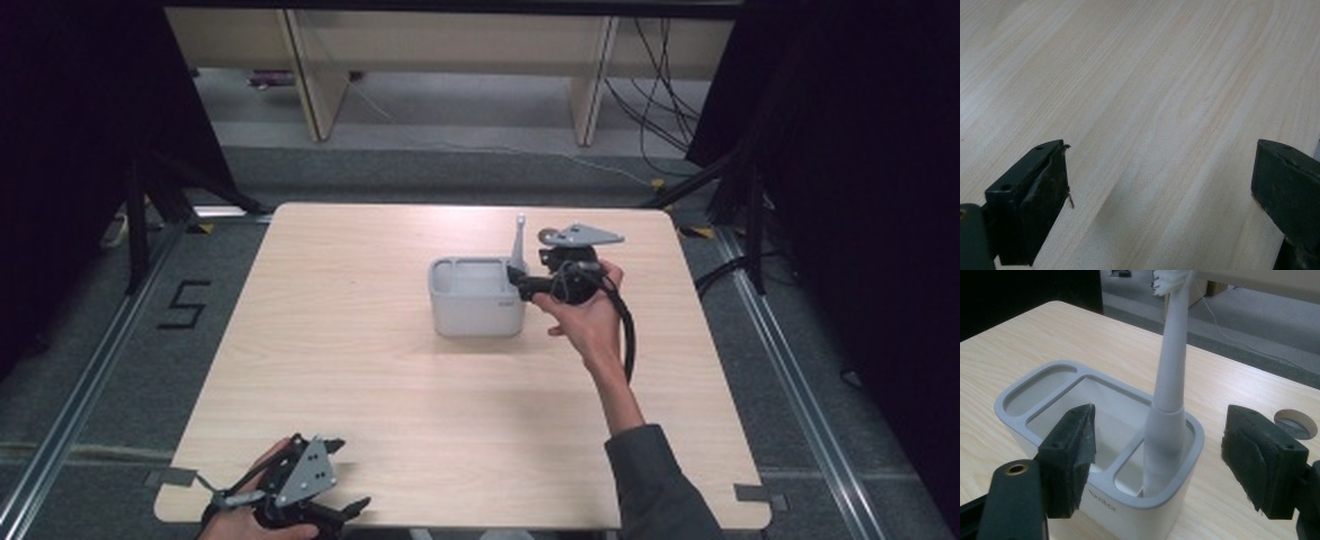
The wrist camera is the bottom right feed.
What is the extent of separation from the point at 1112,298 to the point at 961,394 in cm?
188.8

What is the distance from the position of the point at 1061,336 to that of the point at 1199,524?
0.381m

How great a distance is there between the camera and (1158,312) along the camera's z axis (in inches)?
72.83

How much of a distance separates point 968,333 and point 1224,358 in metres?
0.955

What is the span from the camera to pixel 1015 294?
1023 millimetres

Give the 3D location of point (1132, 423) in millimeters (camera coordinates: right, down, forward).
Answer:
(-6, 16, 214)

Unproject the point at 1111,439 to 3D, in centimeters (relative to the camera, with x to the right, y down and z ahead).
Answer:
(-3.0, 3.6, 25.7)

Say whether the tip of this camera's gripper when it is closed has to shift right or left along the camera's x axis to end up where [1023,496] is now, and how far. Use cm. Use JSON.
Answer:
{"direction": "left", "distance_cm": 3.4}

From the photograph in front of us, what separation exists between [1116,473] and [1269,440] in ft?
0.295

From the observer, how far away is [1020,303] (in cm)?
106.1

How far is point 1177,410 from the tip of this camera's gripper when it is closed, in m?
0.015

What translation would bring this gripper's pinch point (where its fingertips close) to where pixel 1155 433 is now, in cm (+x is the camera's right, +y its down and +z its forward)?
(0.1, 0.9, 2.2)

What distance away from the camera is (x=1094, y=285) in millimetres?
1258

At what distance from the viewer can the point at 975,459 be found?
274mm

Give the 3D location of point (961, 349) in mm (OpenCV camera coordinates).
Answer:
(-316, -99, 426)

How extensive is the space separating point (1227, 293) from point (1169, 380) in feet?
7.680

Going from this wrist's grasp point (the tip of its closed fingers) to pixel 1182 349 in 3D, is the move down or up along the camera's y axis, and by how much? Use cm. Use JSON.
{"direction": "up", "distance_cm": 3.0}

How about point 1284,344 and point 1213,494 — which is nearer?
point 1213,494

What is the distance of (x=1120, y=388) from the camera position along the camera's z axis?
19.2 cm

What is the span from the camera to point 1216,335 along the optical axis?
1659 millimetres

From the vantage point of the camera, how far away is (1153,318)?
5.847ft

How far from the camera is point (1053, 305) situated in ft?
1.765

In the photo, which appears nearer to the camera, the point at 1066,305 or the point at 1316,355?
the point at 1066,305

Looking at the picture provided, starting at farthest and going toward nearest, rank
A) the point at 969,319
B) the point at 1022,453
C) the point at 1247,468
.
the point at 969,319 → the point at 1022,453 → the point at 1247,468

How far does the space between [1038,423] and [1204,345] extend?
153.5 centimetres

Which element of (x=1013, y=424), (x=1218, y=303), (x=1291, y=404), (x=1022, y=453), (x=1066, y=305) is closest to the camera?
(x=1013, y=424)

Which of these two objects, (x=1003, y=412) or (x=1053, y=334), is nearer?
(x=1003, y=412)
